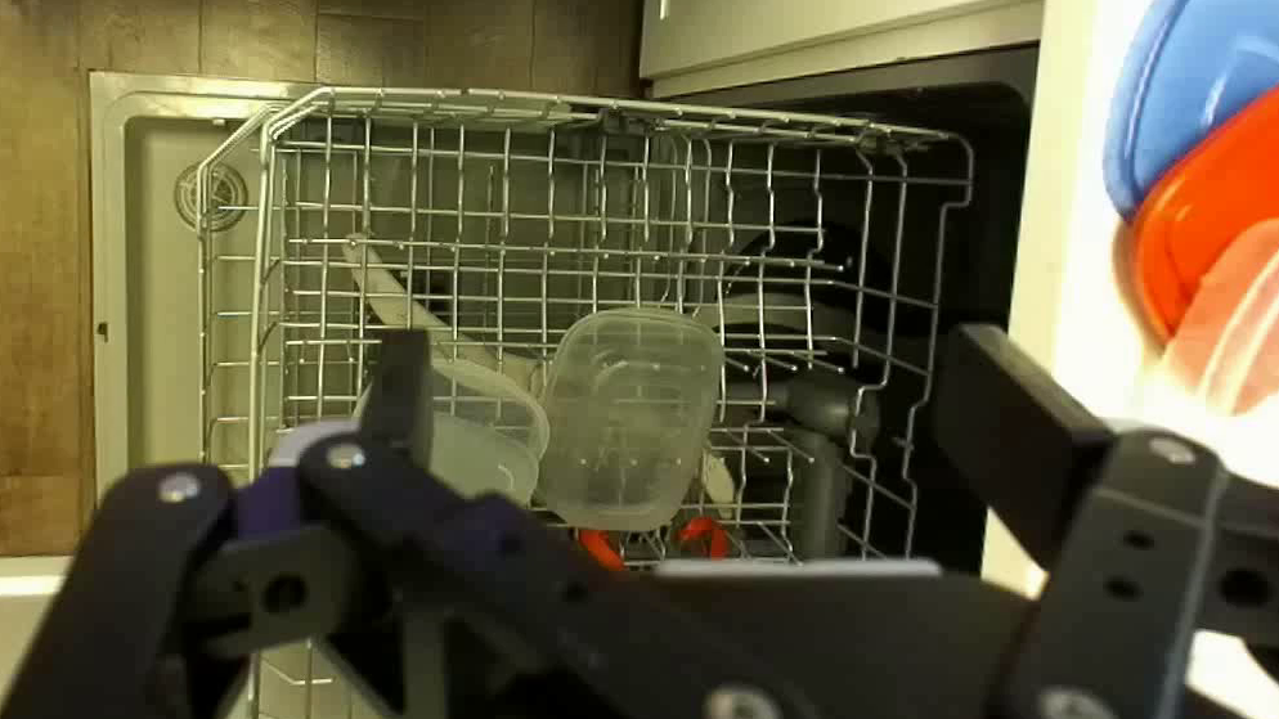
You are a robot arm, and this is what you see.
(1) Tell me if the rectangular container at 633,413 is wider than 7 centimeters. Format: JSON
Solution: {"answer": true}
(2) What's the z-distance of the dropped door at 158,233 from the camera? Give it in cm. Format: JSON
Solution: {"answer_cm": 111.5}
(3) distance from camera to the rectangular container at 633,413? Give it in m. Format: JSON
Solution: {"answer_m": 0.761}
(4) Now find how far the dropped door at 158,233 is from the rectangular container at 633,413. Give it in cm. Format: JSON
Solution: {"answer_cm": 64.5}
